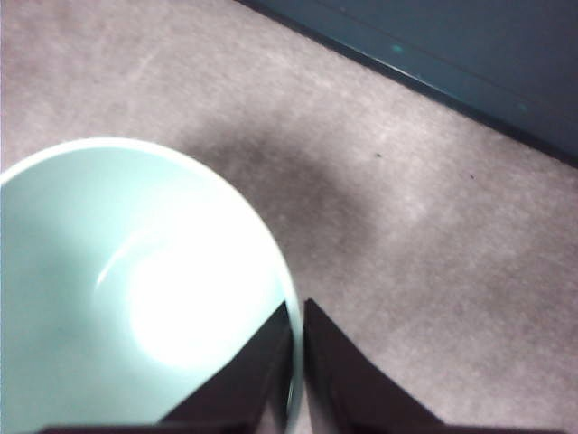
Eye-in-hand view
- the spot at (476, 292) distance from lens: 0.146 m
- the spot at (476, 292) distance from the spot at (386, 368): 0.042 m
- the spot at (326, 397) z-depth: 0.082 m
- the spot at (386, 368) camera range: 0.150 m
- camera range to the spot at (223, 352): 0.158 m
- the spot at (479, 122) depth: 0.149 m
